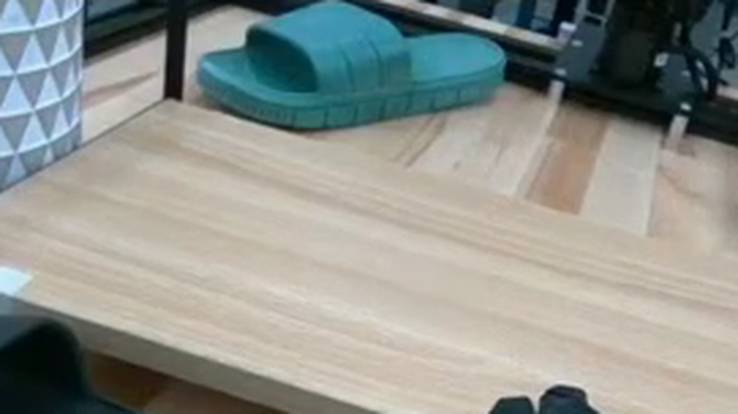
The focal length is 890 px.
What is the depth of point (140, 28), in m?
0.67
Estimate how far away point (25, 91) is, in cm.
36.3
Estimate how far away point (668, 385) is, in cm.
34.1
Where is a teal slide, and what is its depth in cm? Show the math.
Location: (328, 74)
Endpoints: (341, 4), (361, 125)
Apparent size = sqrt((361 - 341)**2 + (125 - 4)**2) = 123 px
Real size ~ 8.1 cm
Depth = focal length * real size / apparent size = 890 * 8.1 / 123 = 58.6 cm
